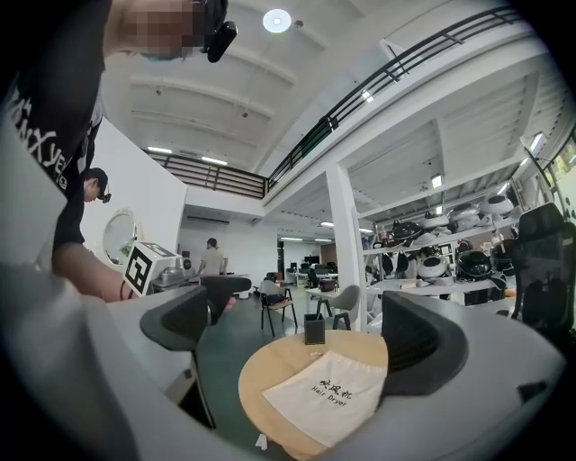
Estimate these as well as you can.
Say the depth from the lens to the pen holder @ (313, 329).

51 cm

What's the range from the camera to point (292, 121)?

339 cm

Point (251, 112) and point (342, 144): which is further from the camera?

point (251, 112)

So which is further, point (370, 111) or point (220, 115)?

point (220, 115)

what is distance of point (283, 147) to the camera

524 cm

